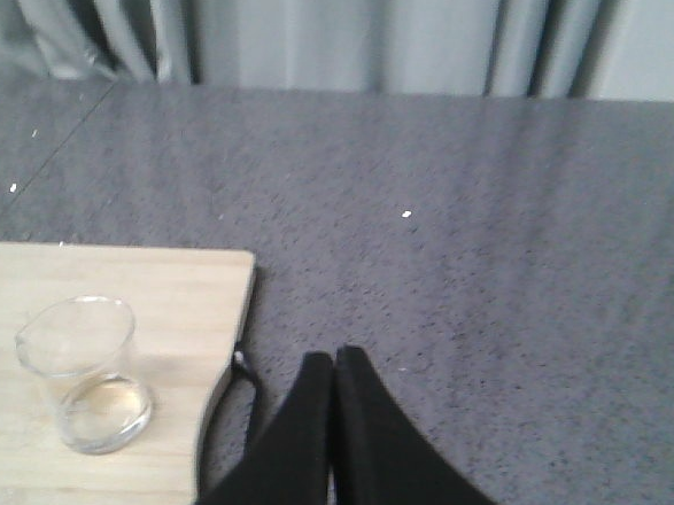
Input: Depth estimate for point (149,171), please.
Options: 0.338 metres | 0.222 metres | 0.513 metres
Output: 0.513 metres
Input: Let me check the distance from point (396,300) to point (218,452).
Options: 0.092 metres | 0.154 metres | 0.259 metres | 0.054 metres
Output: 0.154 metres
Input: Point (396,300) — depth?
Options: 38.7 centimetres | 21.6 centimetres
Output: 38.7 centimetres
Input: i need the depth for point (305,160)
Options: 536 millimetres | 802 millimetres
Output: 536 millimetres
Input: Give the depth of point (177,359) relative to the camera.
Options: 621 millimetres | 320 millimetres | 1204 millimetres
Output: 320 millimetres
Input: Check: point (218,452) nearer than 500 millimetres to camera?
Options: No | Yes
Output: Yes
